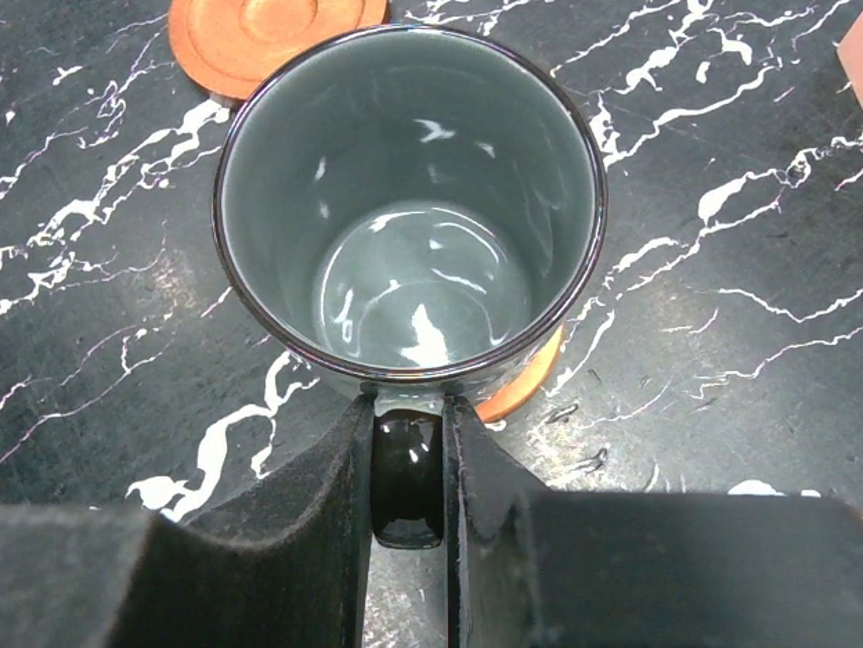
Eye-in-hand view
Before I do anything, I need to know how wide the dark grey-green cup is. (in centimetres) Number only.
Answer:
8.8
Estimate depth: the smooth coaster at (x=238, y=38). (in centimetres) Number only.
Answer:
29.0
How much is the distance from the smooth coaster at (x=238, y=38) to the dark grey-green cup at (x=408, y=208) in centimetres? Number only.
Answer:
17.7
